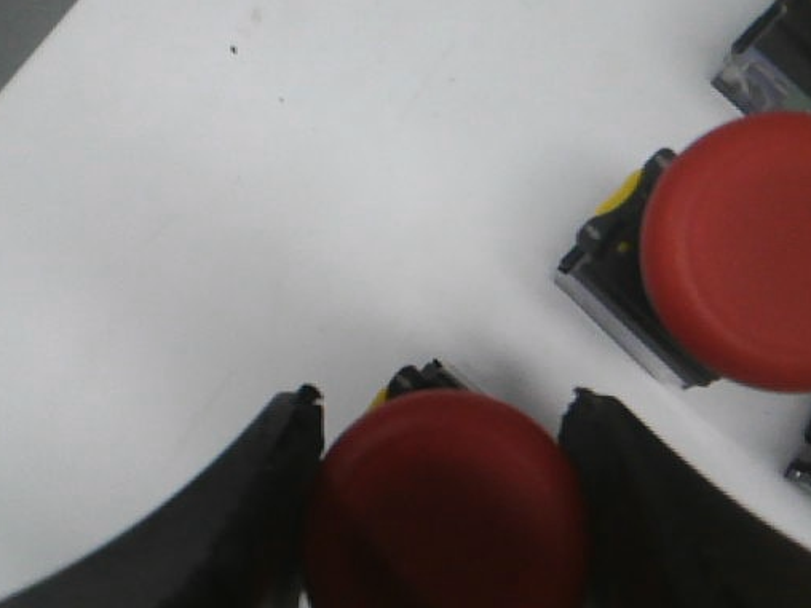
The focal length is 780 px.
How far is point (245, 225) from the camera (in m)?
0.183
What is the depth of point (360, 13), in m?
0.188
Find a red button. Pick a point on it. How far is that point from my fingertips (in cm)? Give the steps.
Where the fingertips would meet: pixel (440, 494), depth: about 11.6 cm
Red button: pixel (787, 246), depth: about 10.6 cm
Ahead = object depth - fingertip depth = 10.6 - 11.6 = -1.0 cm
Right of the fingertips: about 4.7 cm
Down from the fingertips: about -3.6 cm
Straight-line distance = sqrt(ahead^2 + right^2 + down^2) = sqrt((-1.0)^2 + 4.7^2 + (-3.6)^2) = 6.0 cm
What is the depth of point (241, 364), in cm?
18.0
